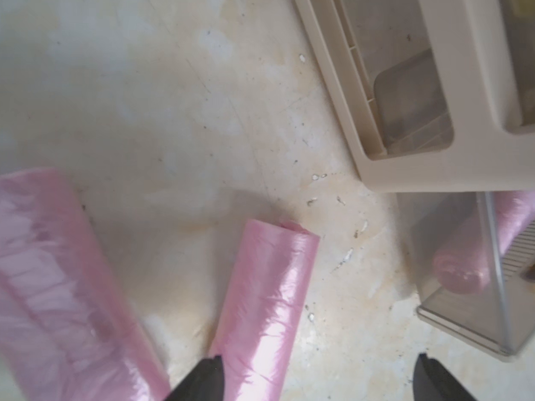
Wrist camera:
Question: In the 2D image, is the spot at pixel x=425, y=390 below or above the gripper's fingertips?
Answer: The spot at pixel x=425, y=390 appears below the gripper's fingertips in the 2D image.

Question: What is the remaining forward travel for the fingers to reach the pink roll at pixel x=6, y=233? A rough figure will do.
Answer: About 1 centimetre.

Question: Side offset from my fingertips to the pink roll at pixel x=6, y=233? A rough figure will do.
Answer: Left by 9 centimetres.

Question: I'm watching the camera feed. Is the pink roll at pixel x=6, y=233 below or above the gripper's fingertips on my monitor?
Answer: The pink roll at pixel x=6, y=233 appears above the gripper's fingertips in the frame.

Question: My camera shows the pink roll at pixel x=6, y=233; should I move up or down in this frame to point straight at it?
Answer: Up.

